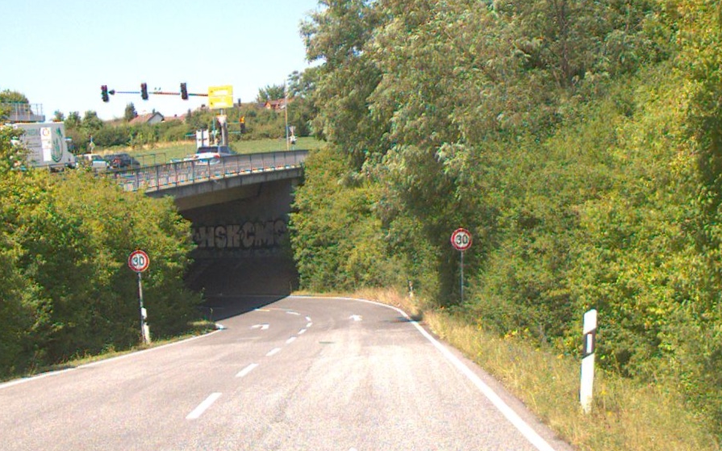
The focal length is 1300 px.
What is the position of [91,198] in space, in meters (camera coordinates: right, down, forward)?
(-7.69, -0.74, 36.97)

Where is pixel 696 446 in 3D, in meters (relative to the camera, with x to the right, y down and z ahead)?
(2.65, 1.67, 10.34)

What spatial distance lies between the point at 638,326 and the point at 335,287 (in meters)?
50.2

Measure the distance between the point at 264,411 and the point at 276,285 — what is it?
58.6 meters

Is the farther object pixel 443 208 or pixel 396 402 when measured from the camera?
pixel 443 208

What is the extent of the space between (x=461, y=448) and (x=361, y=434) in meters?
1.31

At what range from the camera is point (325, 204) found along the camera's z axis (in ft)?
233

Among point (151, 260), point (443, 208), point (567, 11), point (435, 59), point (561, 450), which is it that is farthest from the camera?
point (443, 208)

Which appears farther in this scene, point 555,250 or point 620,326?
point 555,250

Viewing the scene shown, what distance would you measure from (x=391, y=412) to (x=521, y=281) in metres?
9.39

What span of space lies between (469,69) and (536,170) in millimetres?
7695

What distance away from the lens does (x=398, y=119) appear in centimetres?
3228

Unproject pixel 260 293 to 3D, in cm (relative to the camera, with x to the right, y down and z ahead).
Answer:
(-561, 359, 7199)

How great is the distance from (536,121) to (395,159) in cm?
626

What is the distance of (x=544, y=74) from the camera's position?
33398 millimetres

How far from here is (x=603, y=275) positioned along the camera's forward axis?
1818cm

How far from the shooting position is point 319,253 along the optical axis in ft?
226

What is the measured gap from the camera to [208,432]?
1244 cm

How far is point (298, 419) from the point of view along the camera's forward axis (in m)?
13.4

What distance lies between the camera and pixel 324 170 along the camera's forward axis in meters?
77.4

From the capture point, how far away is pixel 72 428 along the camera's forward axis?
41.9 ft

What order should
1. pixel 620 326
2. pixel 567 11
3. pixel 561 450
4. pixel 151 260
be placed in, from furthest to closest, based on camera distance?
pixel 151 260 > pixel 567 11 > pixel 620 326 > pixel 561 450

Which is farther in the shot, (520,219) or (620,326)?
(520,219)
